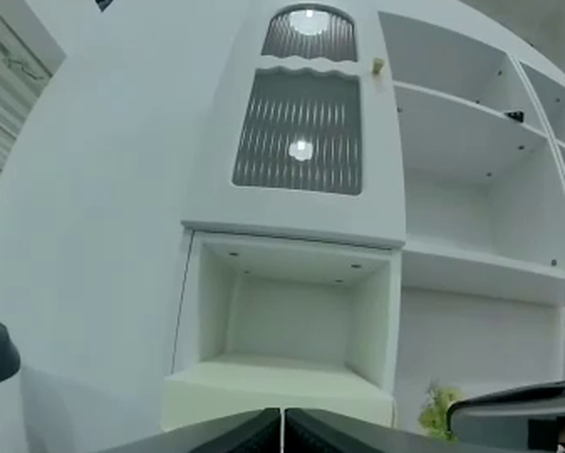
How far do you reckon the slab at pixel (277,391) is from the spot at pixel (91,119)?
40.7in

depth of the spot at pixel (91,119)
30.4in

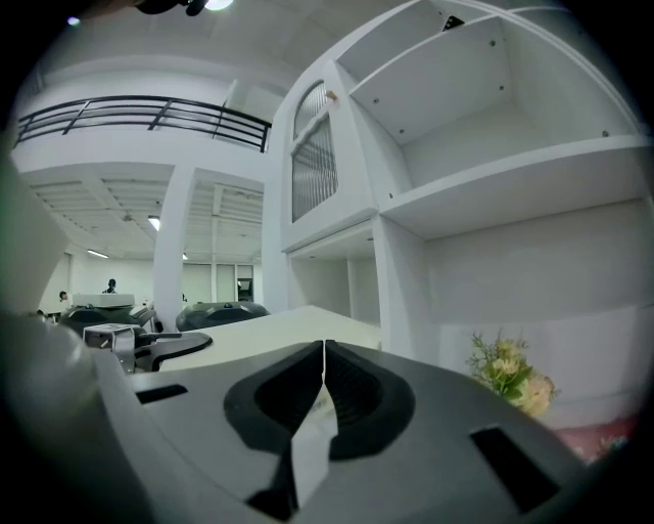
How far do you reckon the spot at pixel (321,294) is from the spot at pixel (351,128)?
15.7in

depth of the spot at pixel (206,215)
83.1in

